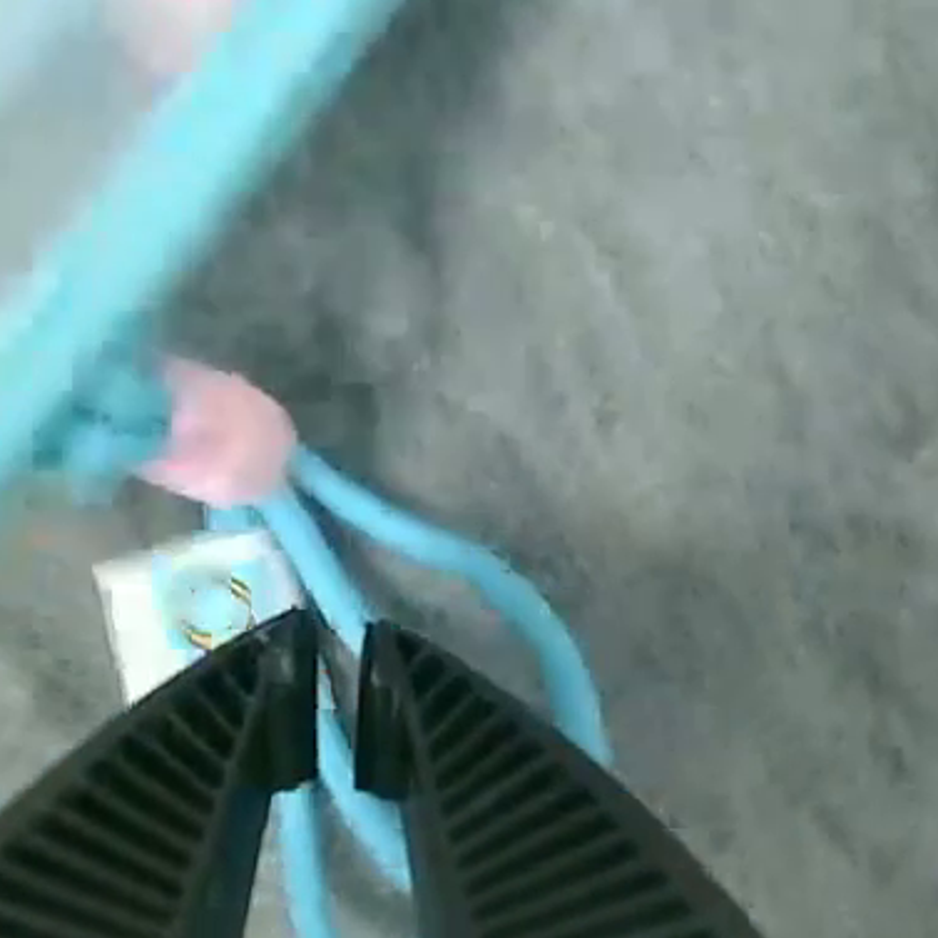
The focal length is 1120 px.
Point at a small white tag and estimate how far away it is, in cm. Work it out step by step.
Location: (182, 595)
Endpoints: (110, 638), (271, 540)
Apparent size = sqrt((271 - 110)^2 + (638 - 540)^2) = 188 px
True size ≈ 2.9 cm
Depth = focal length * true size / apparent size = 1120 * 2.9 / 188 = 17.3 cm
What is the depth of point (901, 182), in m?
0.191
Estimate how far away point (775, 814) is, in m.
0.178
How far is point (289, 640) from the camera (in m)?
0.126
